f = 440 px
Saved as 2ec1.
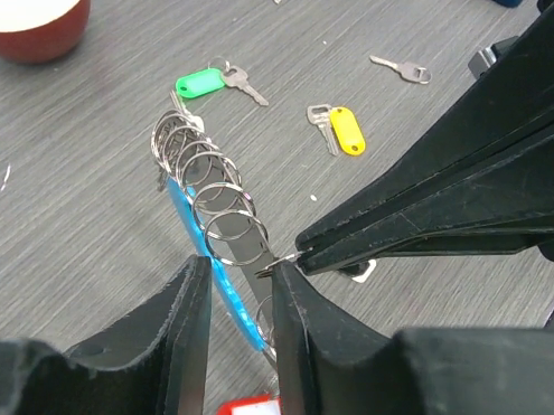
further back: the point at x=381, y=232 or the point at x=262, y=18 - the point at x=262, y=18
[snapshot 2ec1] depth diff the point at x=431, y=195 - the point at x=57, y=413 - 8 cm
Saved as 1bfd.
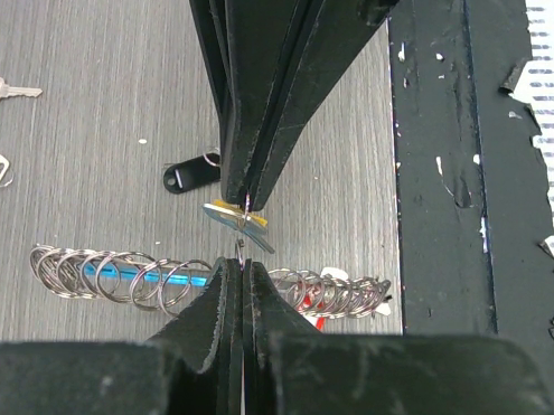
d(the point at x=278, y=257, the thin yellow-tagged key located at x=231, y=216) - 16 cm
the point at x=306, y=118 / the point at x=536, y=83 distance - 29 cm
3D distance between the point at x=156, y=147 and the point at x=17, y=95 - 13 cm
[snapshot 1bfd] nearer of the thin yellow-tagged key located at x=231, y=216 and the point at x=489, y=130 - the thin yellow-tagged key located at x=231, y=216
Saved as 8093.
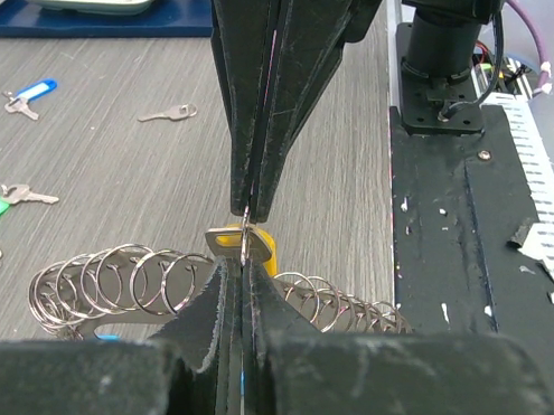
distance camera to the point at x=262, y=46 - 12 cm
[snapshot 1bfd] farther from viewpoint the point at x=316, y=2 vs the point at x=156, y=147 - the point at x=156, y=147
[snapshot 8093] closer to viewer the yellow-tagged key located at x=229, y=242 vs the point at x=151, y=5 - the yellow-tagged key located at x=229, y=242
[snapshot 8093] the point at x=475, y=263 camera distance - 31 cm
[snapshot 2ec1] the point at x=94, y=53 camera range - 39 cm
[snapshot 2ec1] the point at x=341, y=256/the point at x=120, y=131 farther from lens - the point at x=120, y=131
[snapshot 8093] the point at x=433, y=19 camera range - 41 cm
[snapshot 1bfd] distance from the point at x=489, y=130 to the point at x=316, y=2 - 28 cm
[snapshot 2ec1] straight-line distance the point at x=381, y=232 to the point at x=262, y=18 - 37 cm
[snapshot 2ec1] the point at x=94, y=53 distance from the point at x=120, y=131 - 9 cm
